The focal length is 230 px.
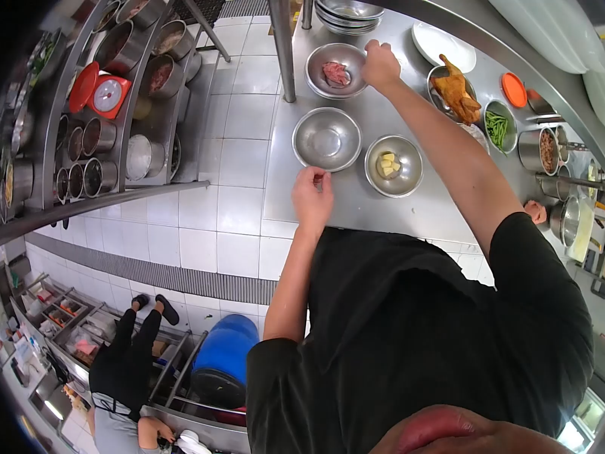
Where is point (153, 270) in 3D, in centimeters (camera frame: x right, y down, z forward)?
(-122.1, 33.8, 159.1)

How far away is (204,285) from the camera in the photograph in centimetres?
162.2

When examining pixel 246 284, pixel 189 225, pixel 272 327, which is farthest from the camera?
pixel 246 284

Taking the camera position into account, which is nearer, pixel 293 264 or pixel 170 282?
pixel 293 264

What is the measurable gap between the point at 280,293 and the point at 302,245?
0.107 meters

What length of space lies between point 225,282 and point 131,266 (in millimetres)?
912

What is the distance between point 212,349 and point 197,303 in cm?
53.8

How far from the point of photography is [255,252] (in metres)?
1.551

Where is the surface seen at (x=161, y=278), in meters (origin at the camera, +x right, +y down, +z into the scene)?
(-1.147, 0.393, 1.593)

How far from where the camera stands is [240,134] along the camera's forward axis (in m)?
1.346

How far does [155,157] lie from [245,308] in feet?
4.022

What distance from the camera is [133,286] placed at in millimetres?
1622

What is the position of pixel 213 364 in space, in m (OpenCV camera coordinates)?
(-0.534, 0.772, 1.102)

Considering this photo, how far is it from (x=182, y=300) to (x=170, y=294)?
12.1 centimetres

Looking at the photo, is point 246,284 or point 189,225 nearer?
point 189,225

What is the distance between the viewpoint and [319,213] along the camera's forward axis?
45.4 cm

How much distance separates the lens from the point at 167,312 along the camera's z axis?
5.315 feet

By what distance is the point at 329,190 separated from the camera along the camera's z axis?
0.473 m

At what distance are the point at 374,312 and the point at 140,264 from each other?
197.2 cm

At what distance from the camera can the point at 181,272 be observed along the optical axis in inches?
62.72

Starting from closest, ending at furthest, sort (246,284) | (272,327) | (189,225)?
(272,327)
(189,225)
(246,284)

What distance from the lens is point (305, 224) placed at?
1.501ft

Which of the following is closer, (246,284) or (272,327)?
(272,327)
